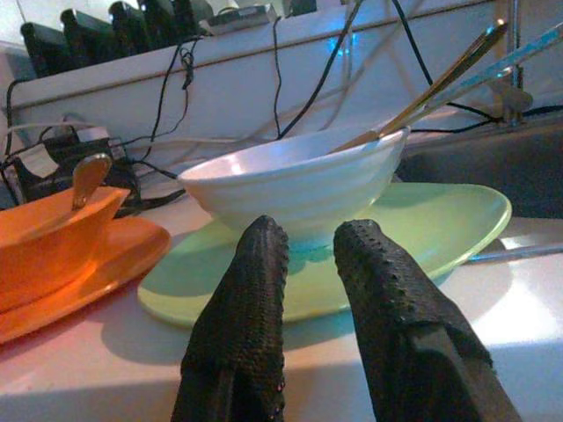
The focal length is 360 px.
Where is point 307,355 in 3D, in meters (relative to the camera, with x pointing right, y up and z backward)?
(0.010, -0.063, -0.157)

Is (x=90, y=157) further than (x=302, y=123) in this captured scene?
No

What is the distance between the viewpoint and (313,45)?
0.581 m

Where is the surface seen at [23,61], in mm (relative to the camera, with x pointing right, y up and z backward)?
(-527, 306, -717)

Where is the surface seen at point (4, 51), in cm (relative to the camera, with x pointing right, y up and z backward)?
(-54.3, 31.3, -69.0)

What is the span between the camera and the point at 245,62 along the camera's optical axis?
23.75 inches

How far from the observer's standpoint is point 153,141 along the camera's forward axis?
0.666m

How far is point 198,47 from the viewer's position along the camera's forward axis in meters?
0.598

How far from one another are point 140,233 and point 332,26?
1.446ft

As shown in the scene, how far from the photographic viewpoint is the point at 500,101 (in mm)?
588

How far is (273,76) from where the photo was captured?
23.78 inches

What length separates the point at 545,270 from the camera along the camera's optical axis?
0.606 ft

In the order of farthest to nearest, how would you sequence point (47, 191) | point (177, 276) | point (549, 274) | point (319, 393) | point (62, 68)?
1. point (62, 68)
2. point (47, 191)
3. point (177, 276)
4. point (549, 274)
5. point (319, 393)

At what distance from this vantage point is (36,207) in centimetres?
34.7

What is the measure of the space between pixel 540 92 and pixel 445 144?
22.2 cm

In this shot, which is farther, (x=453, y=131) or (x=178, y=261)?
(x=453, y=131)

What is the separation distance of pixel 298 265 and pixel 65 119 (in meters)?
0.671

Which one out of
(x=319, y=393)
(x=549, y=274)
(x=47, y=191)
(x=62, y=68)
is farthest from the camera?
(x=62, y=68)

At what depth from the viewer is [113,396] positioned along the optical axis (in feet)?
0.555

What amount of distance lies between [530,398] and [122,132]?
0.703 m

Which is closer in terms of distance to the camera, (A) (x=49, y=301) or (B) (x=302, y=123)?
(A) (x=49, y=301)

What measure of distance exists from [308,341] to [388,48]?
55.8 cm

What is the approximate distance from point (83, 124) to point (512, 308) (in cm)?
73.6
